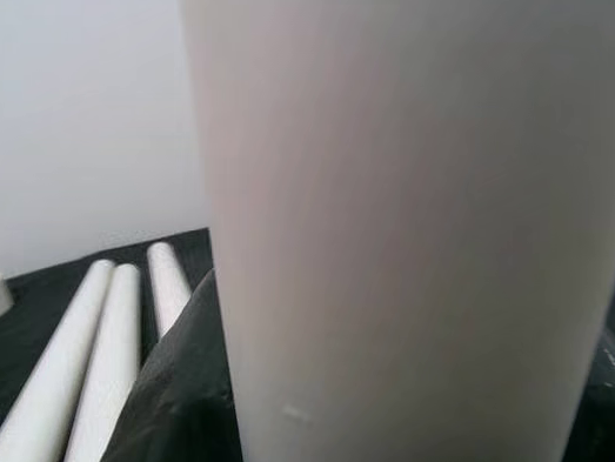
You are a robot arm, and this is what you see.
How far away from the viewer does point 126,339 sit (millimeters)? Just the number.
342
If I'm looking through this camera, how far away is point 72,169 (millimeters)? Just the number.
541
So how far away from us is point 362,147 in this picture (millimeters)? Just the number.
46
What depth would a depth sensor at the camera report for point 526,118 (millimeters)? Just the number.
43
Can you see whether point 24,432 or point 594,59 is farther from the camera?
point 24,432
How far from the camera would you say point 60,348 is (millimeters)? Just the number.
343
